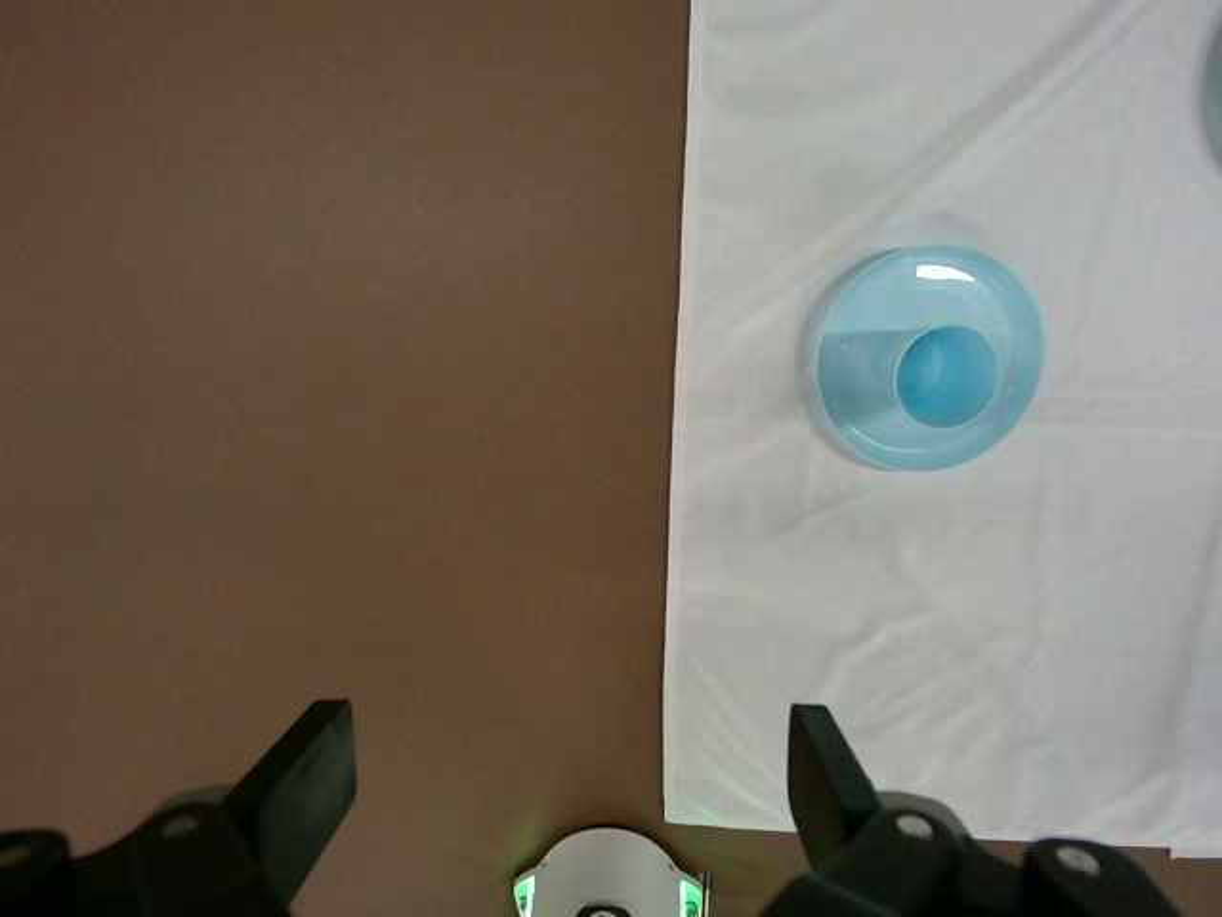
If the camera pans steadily, which direction, left or right, keeps the blue plate near (850, 432) in view the longest?
right
Would shoving the blue cup near (948, 375) rightward bring it closer to the middle of the picture?
no
